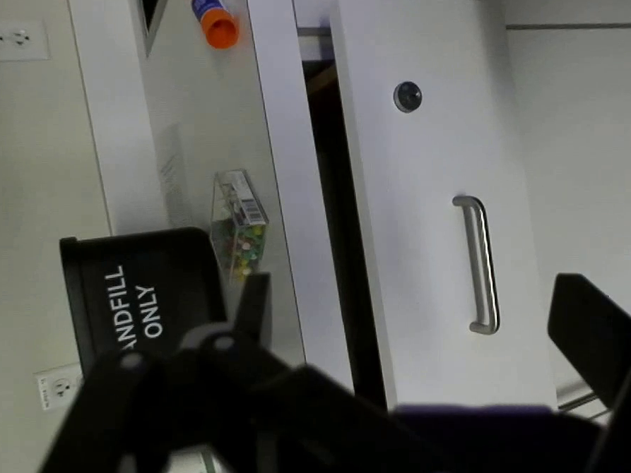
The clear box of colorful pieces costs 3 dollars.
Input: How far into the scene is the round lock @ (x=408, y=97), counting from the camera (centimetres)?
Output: 40.9 cm.
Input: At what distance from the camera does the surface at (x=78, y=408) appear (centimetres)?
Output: Maybe 9.4 cm.
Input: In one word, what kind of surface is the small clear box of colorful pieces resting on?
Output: Countertop
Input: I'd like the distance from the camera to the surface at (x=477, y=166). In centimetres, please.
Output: Close to 43.5 cm.
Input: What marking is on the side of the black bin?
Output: White capital lettering
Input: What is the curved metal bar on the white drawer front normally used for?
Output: It is a handle for pulling the drawer open and pushing it closed.
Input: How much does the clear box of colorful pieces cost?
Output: 3 dollars
